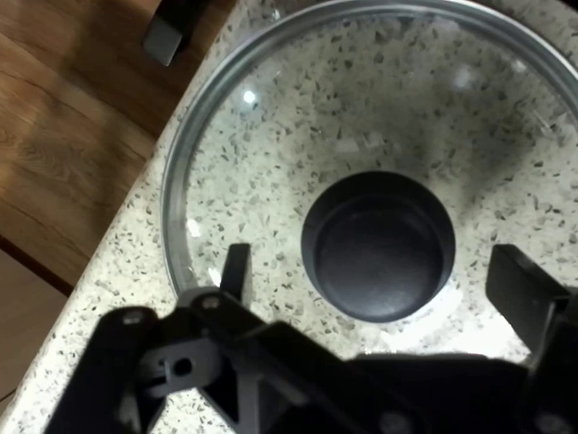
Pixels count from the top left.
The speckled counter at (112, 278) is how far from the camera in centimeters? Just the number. 22.7
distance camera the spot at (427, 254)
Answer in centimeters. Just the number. 14.2
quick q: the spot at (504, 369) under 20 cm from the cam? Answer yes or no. yes
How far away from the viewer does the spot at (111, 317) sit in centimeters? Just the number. 10.6
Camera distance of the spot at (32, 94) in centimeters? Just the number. 116.0
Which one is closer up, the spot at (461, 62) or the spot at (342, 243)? spot at (342, 243)
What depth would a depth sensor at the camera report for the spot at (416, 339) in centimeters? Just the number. 20.3
